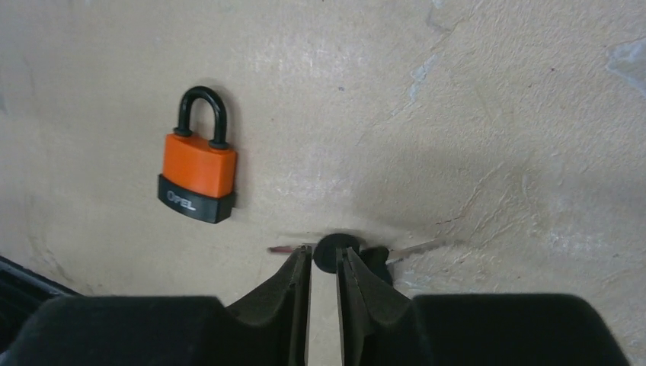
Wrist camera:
L/R offset to the padlock seen at (196, 192)	Left: 73 millimeters
the padlock seen at (196, 192) depth estimate	185 millimeters
